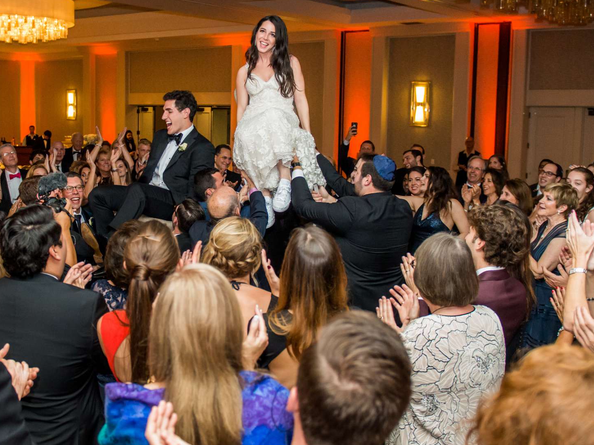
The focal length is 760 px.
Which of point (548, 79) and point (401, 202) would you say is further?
point (548, 79)

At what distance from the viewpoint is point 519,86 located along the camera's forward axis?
13.1m

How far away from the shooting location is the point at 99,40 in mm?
15581

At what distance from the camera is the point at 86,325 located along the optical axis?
2.40 meters

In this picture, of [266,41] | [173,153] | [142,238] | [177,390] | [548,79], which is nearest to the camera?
[177,390]

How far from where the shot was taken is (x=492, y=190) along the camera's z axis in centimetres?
659

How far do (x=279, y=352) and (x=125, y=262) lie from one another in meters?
0.59

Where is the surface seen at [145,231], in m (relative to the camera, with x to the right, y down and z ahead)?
(-0.52, 0.03, 2.61)

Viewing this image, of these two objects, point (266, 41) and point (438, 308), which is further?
point (266, 41)

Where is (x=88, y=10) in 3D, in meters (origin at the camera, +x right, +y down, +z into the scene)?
(-3.90, -3.97, 14.10)

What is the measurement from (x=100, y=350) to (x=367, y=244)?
1933mm

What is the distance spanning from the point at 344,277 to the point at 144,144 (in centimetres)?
827

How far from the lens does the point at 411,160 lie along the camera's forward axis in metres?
9.52

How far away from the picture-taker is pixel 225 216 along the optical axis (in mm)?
3997

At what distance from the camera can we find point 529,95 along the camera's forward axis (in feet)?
43.1

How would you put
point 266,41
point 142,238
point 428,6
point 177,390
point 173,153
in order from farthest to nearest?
point 428,6
point 173,153
point 266,41
point 142,238
point 177,390

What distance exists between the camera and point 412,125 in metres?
14.3

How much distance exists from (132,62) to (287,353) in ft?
53.6

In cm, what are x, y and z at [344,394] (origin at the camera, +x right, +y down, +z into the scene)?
(8, 30, 135)

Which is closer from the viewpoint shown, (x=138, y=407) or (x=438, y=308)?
(x=138, y=407)

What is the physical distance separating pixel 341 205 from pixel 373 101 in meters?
10.6

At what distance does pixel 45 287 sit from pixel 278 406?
1039 millimetres

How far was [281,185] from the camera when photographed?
4233 millimetres
